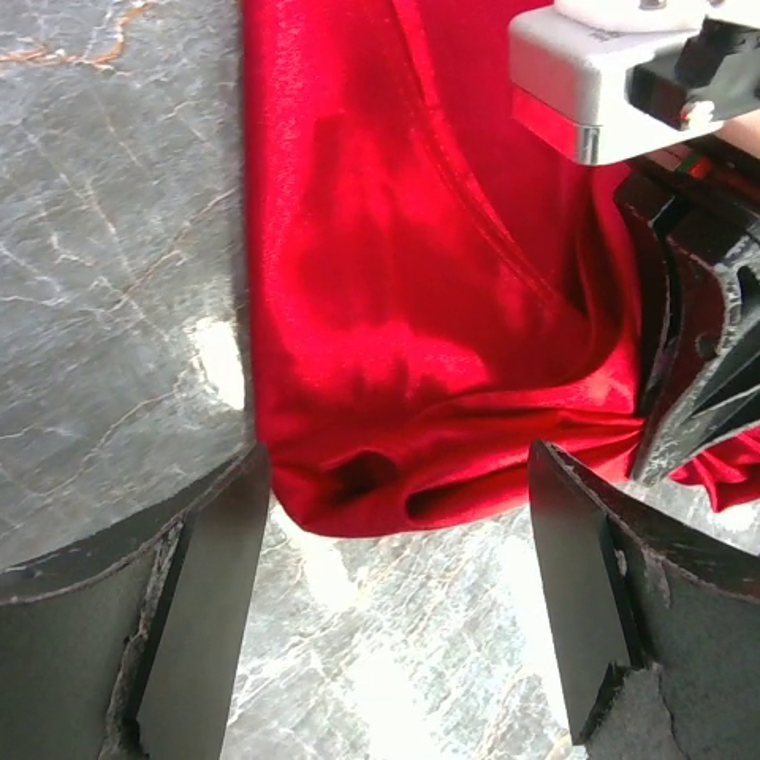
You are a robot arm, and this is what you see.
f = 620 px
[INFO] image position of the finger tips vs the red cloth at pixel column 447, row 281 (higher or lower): lower
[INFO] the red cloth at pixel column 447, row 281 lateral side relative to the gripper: right
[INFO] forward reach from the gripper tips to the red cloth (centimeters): 7.2
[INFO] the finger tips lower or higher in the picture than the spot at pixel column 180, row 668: higher
